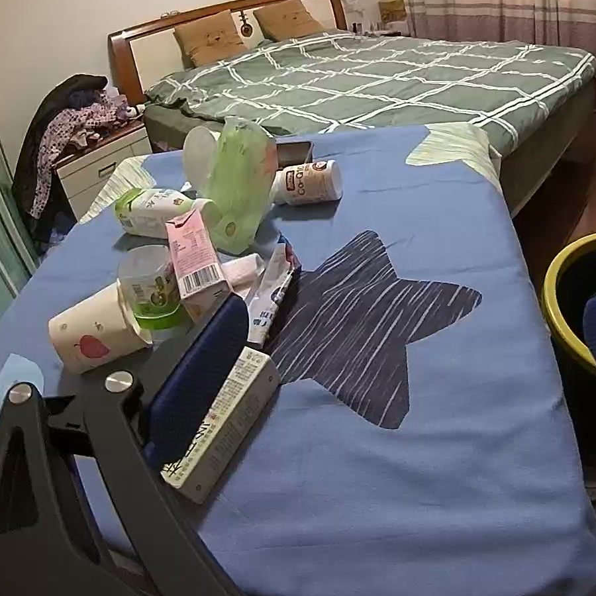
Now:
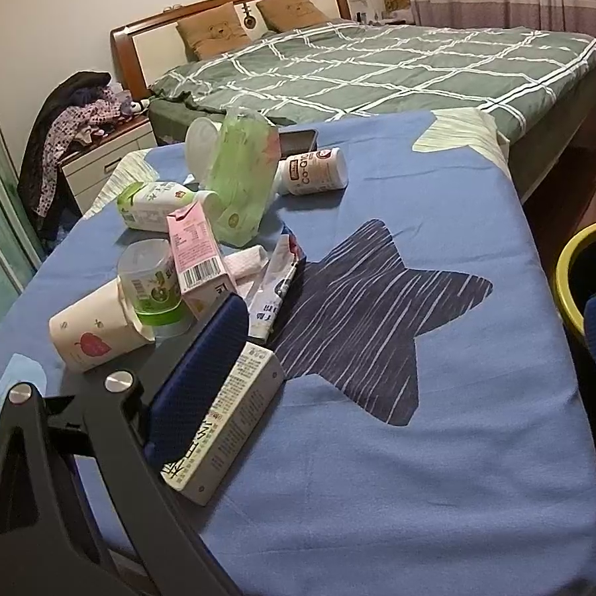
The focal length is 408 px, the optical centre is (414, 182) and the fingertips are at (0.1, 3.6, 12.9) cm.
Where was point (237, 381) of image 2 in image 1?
[234, 383]
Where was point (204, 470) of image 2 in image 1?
[202, 469]
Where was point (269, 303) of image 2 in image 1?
[266, 309]
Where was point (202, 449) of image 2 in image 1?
[201, 449]
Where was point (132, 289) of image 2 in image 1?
[131, 293]
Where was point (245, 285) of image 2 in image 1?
[242, 292]
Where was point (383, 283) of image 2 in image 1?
[376, 292]
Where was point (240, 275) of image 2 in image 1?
[237, 282]
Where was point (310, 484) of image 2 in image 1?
[304, 484]
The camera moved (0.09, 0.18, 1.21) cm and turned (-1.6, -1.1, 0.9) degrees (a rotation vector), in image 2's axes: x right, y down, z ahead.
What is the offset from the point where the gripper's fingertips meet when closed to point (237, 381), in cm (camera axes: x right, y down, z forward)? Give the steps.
Match in image 1: (234, 383)
Lens distortion: too large to triangulate
Depth ≈ 22.0 cm
Right of the camera ≈ -11.3 cm
Down from the camera ≈ 12.6 cm
From the fingertips = (right, down, depth) − fingertips = (-11.3, 12.6, 22.0) − (0.1, 3.6, 12.9) = (-11.4, 9.0, 9.1) cm
Between the fingers? no
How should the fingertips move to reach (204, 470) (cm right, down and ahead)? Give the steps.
Match in image 1: (202, 469)
Lens distortion: too large to triangulate
Depth ≈ 16.7 cm
Right of the camera ≈ -12.0 cm
Down from the camera ≈ 16.5 cm
From the fingertips = (right, down, depth) − fingertips = (-12.0, 16.5, 16.7) − (0.1, 3.6, 12.9) = (-12.1, 12.9, 3.8) cm
Between the fingers? no
